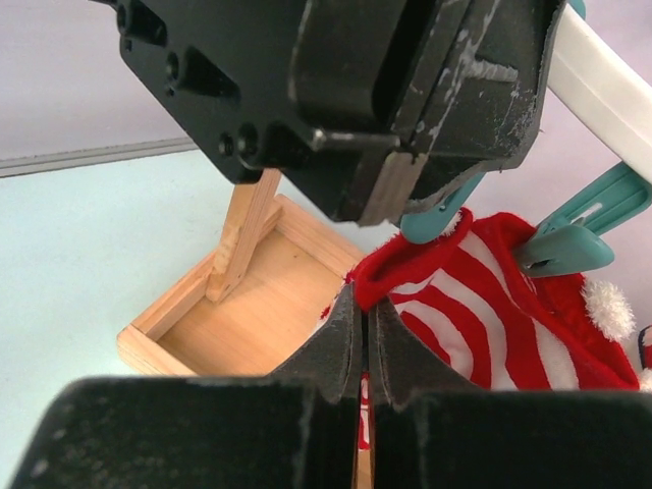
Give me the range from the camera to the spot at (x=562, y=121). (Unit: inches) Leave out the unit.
21.0
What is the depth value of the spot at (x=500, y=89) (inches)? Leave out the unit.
3.6
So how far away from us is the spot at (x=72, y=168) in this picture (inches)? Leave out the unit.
21.0
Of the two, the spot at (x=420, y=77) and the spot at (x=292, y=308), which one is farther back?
spot at (x=292, y=308)
